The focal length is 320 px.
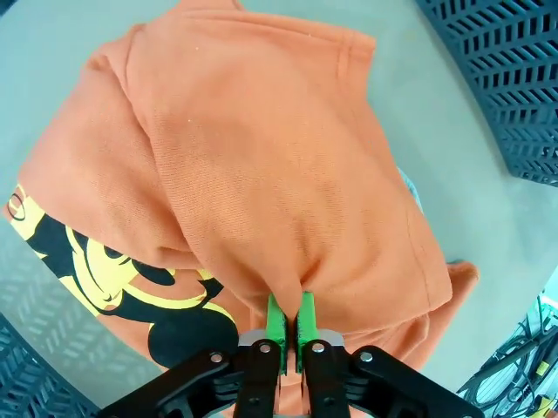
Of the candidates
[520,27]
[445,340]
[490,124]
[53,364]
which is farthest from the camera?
[445,340]

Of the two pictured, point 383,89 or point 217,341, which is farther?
point 383,89

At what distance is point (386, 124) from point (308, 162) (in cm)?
11.7

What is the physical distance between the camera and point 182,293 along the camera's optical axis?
143mm

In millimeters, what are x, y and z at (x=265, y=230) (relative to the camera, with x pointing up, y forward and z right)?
(-8, 126, -5)

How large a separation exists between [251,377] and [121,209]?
80 mm

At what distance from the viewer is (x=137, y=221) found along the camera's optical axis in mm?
117

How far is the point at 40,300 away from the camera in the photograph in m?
0.188

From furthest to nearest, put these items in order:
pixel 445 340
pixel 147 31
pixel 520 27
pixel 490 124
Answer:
pixel 445 340
pixel 490 124
pixel 520 27
pixel 147 31

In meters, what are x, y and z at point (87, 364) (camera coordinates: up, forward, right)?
(-0.128, 0.204, -0.157)

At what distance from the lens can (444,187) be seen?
24.1 cm

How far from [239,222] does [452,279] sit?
0.212 meters

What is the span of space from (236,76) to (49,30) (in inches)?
6.52

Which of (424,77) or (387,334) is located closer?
(387,334)

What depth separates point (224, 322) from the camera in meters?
0.145

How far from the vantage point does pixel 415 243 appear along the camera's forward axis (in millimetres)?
155

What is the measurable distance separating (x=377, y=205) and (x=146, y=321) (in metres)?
0.128

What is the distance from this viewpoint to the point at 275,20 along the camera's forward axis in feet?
0.457

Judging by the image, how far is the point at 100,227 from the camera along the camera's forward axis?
0.387 feet

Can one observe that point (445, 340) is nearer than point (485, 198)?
No

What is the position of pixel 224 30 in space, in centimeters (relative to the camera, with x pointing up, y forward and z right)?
(8.5, 13.2, -2.5)

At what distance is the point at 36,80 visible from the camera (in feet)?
0.530

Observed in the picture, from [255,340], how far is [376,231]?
77mm
